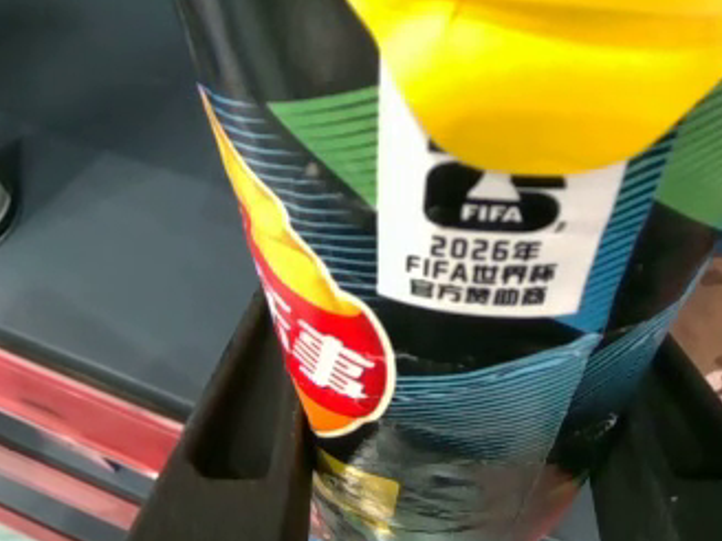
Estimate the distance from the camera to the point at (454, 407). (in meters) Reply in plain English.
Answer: Depth: 0.074 m.
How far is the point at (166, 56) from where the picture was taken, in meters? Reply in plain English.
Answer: Approximately 0.496 m.
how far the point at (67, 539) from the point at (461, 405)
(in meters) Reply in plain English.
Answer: I get 1.255 m.
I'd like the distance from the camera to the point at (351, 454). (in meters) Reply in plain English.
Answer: Estimated at 0.086 m.
